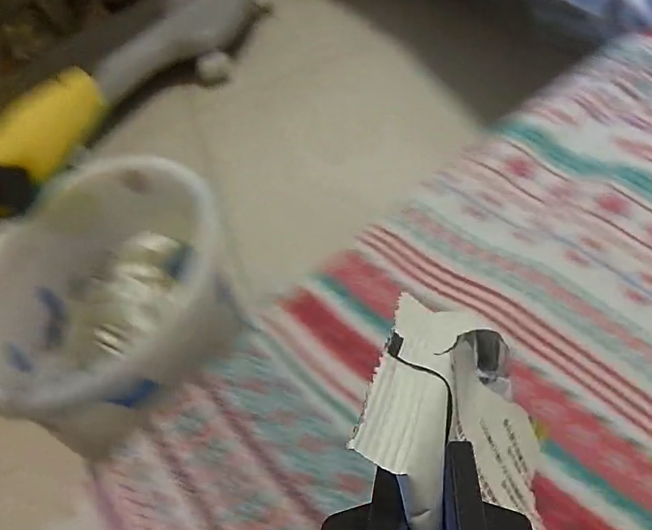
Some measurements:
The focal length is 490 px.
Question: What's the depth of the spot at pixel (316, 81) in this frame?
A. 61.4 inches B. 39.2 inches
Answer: B

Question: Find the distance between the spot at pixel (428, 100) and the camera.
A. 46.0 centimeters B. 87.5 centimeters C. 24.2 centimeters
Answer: B

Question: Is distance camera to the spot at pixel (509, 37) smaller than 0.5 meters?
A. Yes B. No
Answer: B

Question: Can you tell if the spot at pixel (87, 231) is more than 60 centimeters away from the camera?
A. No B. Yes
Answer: A

